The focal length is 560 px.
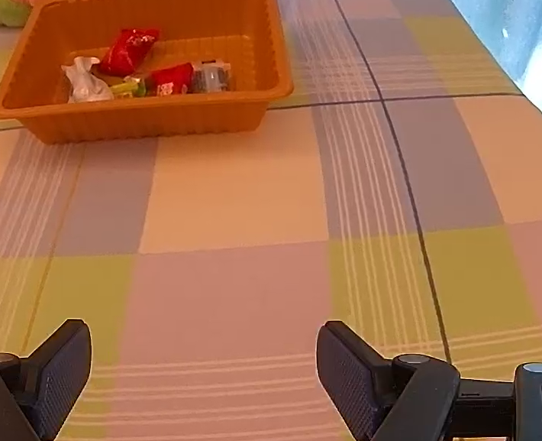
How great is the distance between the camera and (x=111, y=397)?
34.7cm

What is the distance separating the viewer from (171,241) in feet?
1.439

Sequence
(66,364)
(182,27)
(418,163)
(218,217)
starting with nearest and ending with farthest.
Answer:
1. (66,364)
2. (218,217)
3. (418,163)
4. (182,27)

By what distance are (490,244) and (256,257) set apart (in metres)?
0.184

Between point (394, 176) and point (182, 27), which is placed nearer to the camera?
point (394, 176)

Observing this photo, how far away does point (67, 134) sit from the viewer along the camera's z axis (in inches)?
20.01

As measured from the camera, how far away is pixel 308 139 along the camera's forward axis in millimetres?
521

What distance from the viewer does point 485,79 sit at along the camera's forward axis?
22.89 inches

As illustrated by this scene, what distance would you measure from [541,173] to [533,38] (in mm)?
565

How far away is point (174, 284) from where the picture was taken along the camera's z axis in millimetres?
411

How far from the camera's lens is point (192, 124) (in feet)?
1.670

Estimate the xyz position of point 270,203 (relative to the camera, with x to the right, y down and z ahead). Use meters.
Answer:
(0.000, -0.014, 0.465)

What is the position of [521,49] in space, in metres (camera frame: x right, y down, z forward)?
(0.460, -0.300, 0.936)

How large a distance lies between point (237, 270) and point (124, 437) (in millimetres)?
149

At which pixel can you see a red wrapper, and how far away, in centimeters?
(128,49), 57.2 centimeters

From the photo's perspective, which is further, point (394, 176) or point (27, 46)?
point (27, 46)

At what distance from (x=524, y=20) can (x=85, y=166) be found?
79.1 centimetres

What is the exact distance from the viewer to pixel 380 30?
653 millimetres
